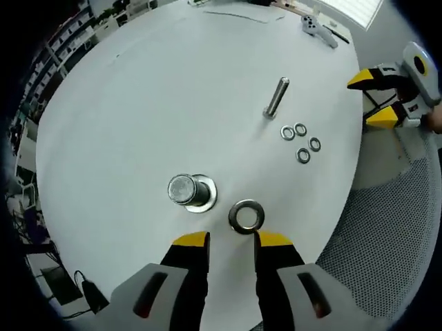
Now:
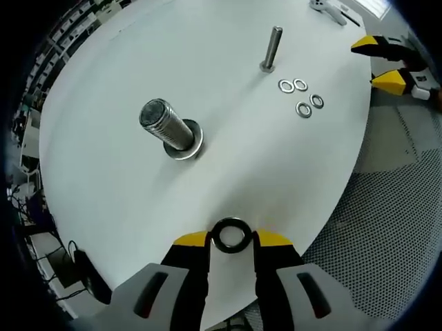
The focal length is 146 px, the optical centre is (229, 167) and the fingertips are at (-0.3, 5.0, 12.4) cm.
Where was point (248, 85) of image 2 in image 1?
[253, 132]
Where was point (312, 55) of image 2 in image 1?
[309, 93]
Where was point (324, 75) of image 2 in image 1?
[321, 114]
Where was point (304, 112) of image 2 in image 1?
[304, 158]
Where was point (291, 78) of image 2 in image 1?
[292, 123]
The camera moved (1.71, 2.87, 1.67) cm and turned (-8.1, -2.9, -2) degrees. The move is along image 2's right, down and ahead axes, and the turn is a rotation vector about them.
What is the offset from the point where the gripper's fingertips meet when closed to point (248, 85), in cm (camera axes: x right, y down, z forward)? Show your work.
Match in image 1: (253, 132)
Lens distortion: too large to triangulate
Depth by eye ≈ 13.7 cm
Right of the camera ≈ 2.1 cm
Down from the camera ≈ -8.8 cm
From the fingertips = (right, down, depth) - fingertips = (2.1, -8.8, 13.7) - (-0.3, 5.0, 12.4) = (2.4, -13.8, 1.3) cm
If I closed now, would that point be between the fingertips? no
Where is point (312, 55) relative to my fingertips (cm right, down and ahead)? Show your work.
Match in image 1: (309, 93)
Lens distortion: too large to triangulate
Depth by eye ≈ 14.3 cm
Right of the camera ≈ 12.4 cm
Down from the camera ≈ -16.8 cm
From the fingertips = (right, down, depth) - fingertips = (12.4, -16.8, 14.3) - (-0.3, 5.0, 12.4) = (12.7, -21.8, 1.9) cm
If I closed now, would that point be between the fingertips? no
